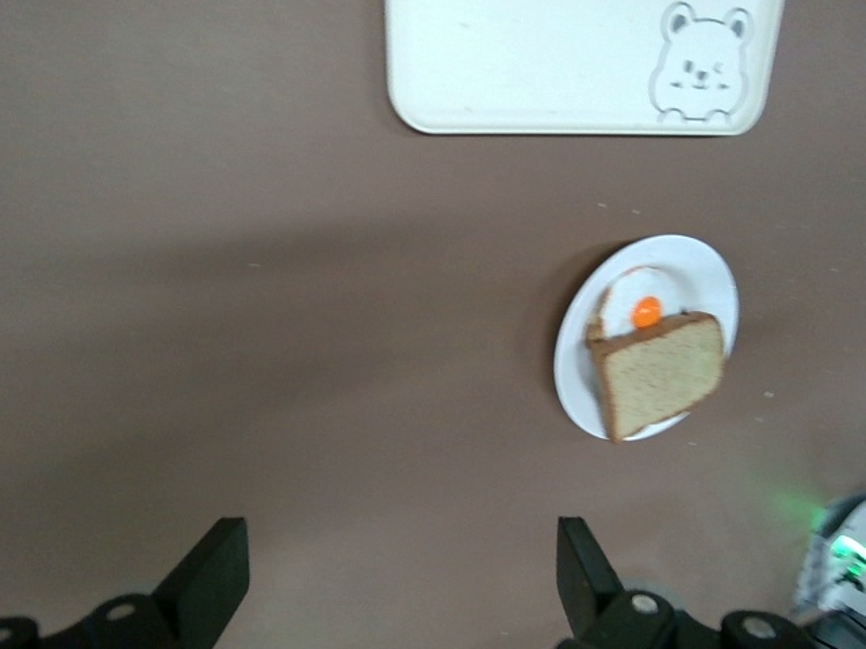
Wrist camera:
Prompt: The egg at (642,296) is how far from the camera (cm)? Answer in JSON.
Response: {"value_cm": 50.9}

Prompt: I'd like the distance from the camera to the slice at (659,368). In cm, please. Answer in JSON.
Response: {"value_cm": 51.3}

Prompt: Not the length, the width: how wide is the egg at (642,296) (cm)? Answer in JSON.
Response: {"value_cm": 6.0}

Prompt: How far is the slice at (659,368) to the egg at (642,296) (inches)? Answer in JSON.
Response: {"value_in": 2.9}

